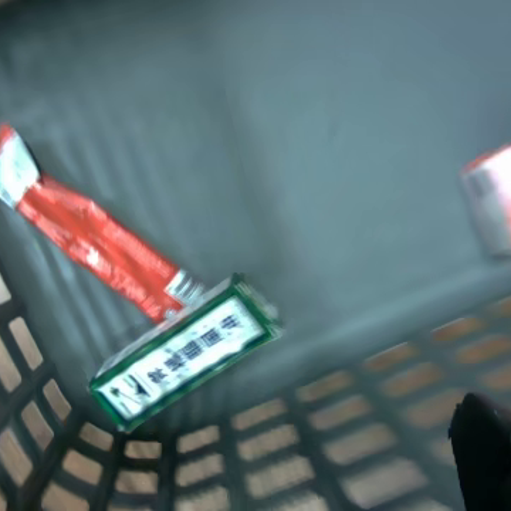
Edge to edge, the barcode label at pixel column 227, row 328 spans 2.2 centimeters.
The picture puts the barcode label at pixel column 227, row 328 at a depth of 21.8 centimeters.
